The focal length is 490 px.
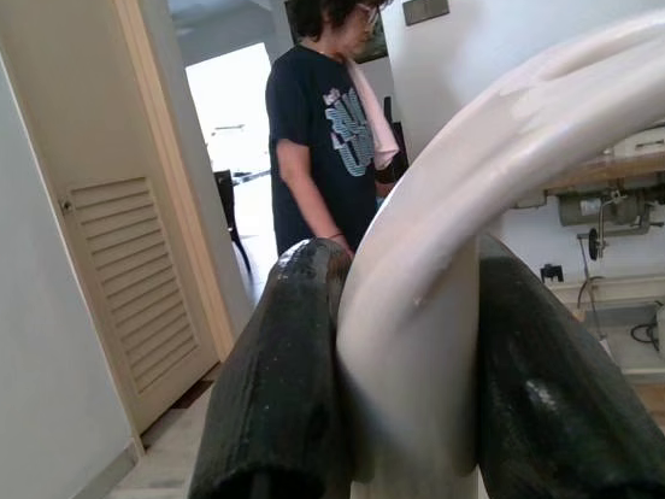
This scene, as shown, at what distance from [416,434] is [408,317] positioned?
0.019 metres

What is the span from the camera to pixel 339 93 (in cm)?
130.1

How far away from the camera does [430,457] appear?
6.8cm

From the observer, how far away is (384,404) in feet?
0.213

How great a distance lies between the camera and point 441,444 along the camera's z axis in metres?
0.067

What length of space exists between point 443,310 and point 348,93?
4.431 ft

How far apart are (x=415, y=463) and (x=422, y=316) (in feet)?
0.078

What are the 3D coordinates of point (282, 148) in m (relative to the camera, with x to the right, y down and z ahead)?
(-0.129, -0.256, 1.240)

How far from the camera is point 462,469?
6.9 centimetres

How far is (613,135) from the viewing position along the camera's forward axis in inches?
3.12

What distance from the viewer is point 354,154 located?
1329mm

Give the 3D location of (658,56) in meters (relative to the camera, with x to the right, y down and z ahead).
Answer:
(0.051, -0.030, 0.076)

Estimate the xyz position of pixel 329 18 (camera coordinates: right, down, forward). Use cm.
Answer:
(-0.9, -60.4, 126.9)

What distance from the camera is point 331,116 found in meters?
1.276

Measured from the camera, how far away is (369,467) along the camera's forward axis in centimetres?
7.0
